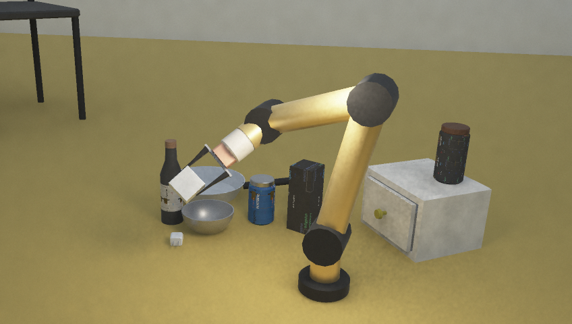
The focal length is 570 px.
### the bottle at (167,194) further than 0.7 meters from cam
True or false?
true

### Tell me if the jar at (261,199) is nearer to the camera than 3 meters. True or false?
true

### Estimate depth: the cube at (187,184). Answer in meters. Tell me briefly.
Close to 1.29 meters.

